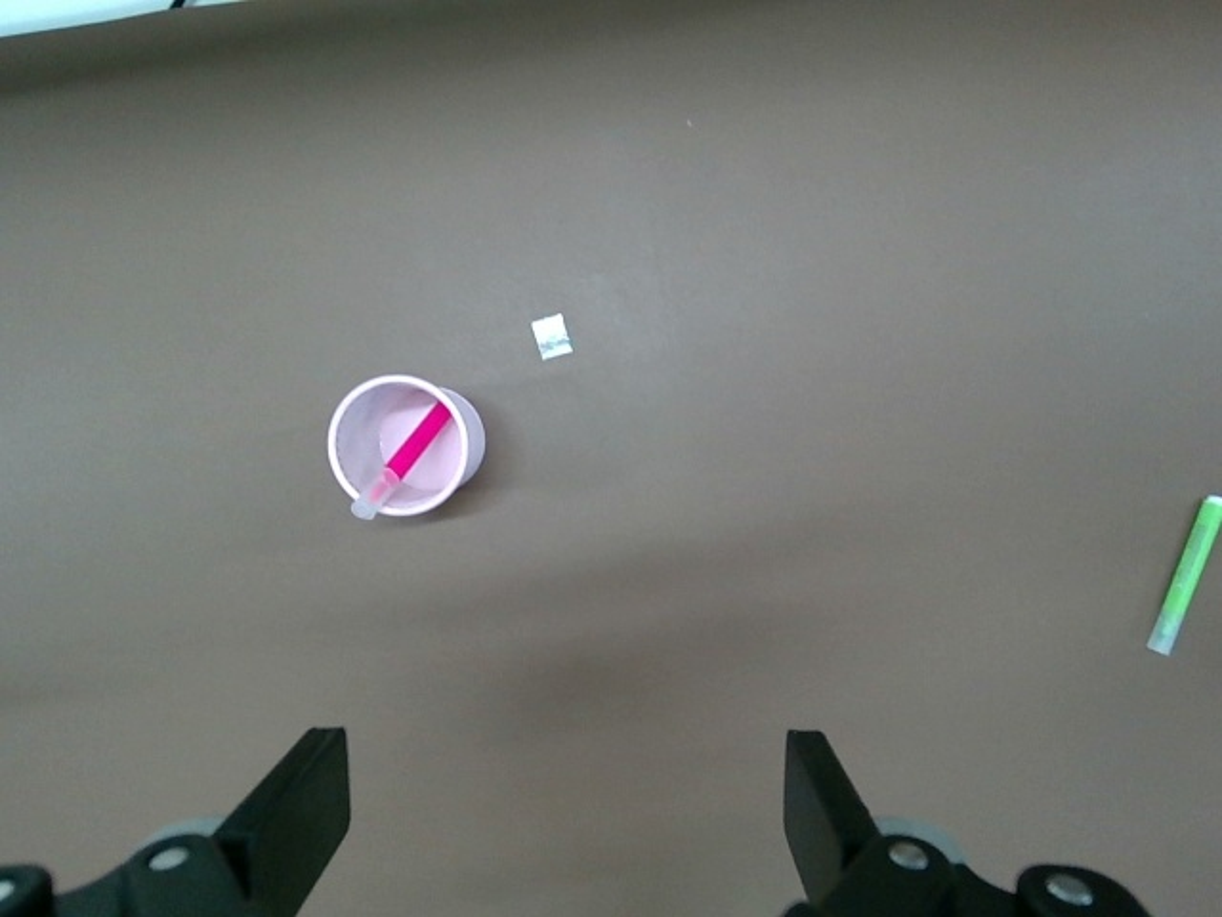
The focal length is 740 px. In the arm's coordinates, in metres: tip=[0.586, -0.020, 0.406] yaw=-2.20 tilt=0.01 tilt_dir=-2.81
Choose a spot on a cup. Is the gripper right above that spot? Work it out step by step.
Cup: at (384, 409)
Going straight down, the gripper lands at: (599, 497)
Gap right in the image ≈ -0.156 m
Gap up in the image ≈ 0.072 m
Image right, in the arm's axes = (cos(yaw), sin(yaw)) = (cos(-2.20), sin(-2.20)) = (-0.589, -0.808)
Image up, in the arm's axes = (-sin(yaw), cos(yaw)) = (0.808, -0.589)
Move = gap right × image right + gap up × image up = -0.156 × (-0.589, -0.808) + 0.072 × (0.808, -0.589) = (0.150, 0.084) m
Target = tip + move = (0.586, -0.020) + (0.150, 0.084) = (0.736, 0.064) m
Distance to move = √(0.150² + 0.084²) = 0.172 m
Lined up (within 0.02 m)? 0.172 ≥ 0.02, so no
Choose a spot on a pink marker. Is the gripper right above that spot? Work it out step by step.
Pink marker: at (375, 495)
Going straight down, the gripper lands at: (599, 497)
Gap right in the image ≈ -0.142 m
Gap up in the image ≈ 0.018 m
Image right, in the arm's axes = (cos(yaw), sin(yaw)) = (cos(-2.20), sin(-2.20)) = (-0.589, -0.808)
Image up, in the arm's axes = (-sin(yaw), cos(yaw)) = (0.808, -0.589)
Move = gap right × image right + gap up × image up = -0.142 × (-0.589, -0.808) + 0.018 × (0.808, -0.589) = (0.098, 0.104) m
Target = tip + move = (0.586, -0.020) + (0.098, 0.104) = (0.684, 0.084) m
Distance to move = √(0.098² + 0.104²) = 0.143 m
Lined up (within 0.02 m)? 0.143 ≥ 0.02, so no
